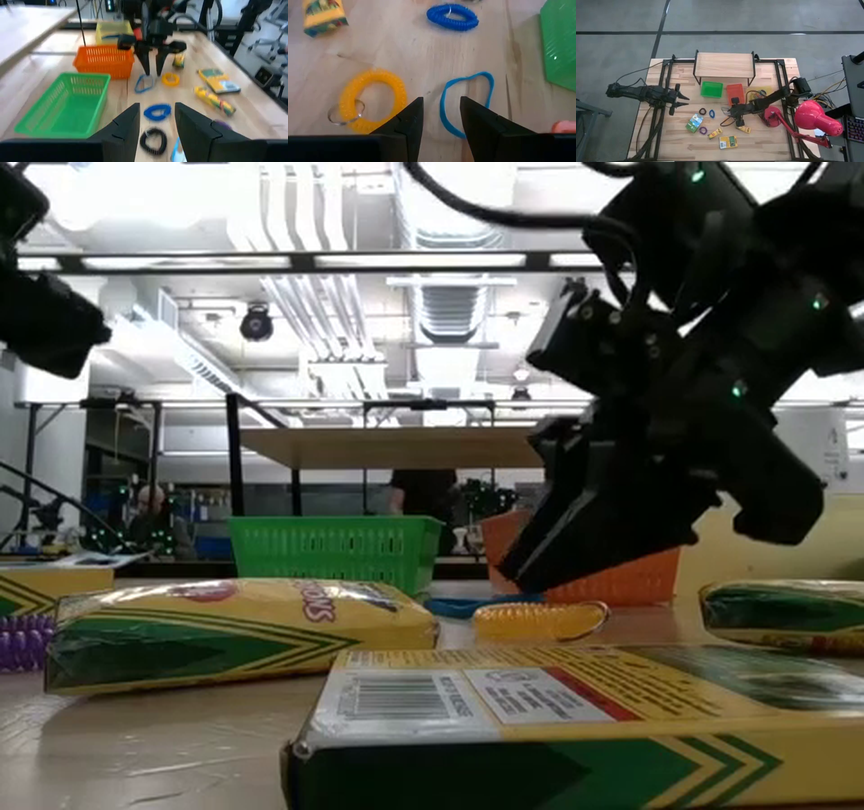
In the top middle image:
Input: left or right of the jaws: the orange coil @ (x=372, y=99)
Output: left
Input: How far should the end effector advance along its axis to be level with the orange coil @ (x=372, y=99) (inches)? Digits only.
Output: 0.4
